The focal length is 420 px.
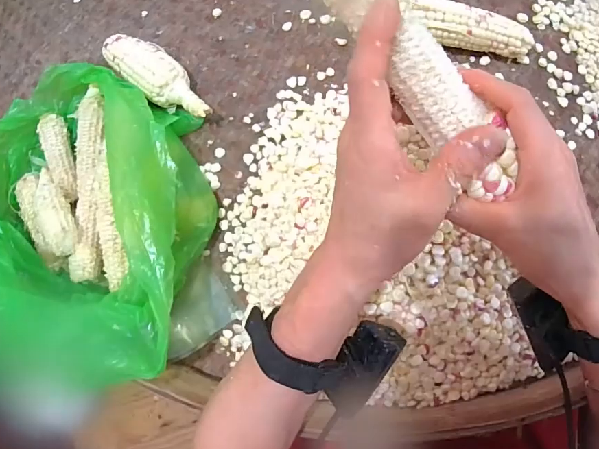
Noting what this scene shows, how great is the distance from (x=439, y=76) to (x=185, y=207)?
0.247 m

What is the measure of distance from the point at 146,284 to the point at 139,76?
0.221m

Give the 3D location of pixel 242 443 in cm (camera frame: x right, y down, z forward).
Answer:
(-4.0, 14.5, 25.2)

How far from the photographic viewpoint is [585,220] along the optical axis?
0.182 metres

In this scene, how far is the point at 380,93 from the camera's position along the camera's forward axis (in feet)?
0.572

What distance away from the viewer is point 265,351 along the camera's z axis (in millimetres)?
247

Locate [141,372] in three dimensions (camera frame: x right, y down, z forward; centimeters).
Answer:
(-12.3, 11.1, 29.3)

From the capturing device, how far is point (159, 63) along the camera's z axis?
38.9 cm

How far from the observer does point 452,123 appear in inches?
7.52

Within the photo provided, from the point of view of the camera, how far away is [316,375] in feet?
0.795

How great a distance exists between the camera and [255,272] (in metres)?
0.390

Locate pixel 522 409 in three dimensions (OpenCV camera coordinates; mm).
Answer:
(188, 149, 290)

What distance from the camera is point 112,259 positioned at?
355mm

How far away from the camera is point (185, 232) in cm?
37.2
